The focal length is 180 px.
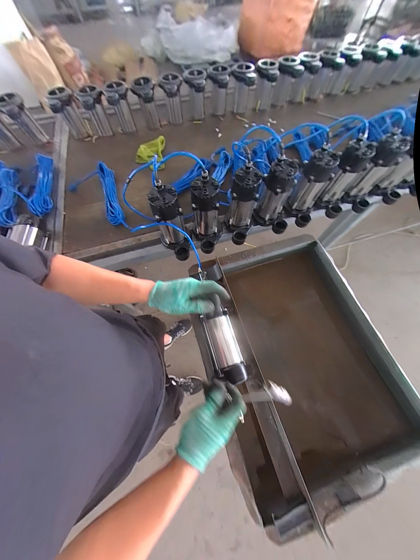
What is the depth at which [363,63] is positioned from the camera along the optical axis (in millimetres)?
1075

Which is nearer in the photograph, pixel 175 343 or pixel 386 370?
pixel 386 370

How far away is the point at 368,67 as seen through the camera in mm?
1089

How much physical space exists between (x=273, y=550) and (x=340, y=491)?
1.598m

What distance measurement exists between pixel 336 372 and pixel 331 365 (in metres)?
0.026

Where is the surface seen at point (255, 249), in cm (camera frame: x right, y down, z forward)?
(18.7, -12.3, 72.1)

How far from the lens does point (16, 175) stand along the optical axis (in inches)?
35.19

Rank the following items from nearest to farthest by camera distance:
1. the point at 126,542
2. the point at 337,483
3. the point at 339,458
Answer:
the point at 126,542 → the point at 337,483 → the point at 339,458

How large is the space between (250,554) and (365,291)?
7.171ft

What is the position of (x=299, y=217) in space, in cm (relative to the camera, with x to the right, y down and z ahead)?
(38.1, -26.4, 74.9)

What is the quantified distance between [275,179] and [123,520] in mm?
824

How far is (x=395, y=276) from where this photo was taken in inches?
59.74

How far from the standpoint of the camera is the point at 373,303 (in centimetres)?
154.5

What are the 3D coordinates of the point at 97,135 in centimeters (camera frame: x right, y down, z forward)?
(-67.7, -86.5, 105.7)

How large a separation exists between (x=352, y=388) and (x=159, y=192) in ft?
3.138

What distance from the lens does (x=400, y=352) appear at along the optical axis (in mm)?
1351

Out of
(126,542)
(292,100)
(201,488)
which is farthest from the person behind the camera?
(292,100)

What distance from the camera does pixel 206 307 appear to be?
360mm

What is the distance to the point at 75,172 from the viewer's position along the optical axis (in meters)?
0.944

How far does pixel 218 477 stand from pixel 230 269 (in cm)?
126.4

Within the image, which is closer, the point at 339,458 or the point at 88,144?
the point at 339,458

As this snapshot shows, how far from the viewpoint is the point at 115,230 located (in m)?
0.783

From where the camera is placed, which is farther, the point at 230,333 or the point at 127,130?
the point at 127,130
